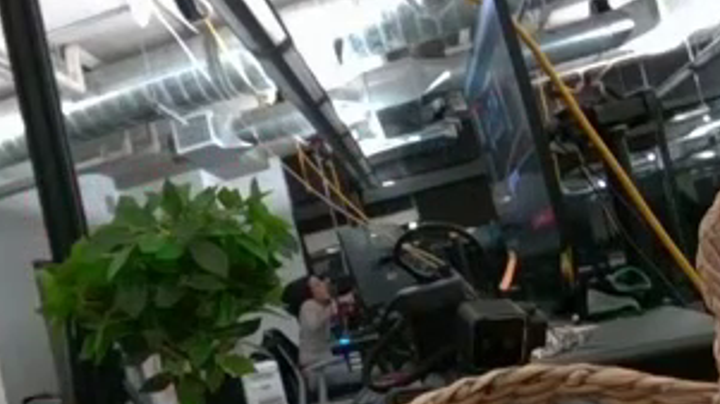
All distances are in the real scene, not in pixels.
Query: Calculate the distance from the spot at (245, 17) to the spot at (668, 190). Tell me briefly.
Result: It's about 12.6 ft.
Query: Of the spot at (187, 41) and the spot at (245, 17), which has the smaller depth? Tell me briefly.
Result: Looks like the spot at (245, 17).
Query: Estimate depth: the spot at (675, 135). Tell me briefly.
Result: I'd say 19.5 ft.
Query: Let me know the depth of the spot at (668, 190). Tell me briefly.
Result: Estimated at 19.3 ft.
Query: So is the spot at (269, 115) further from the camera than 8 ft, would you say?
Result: yes
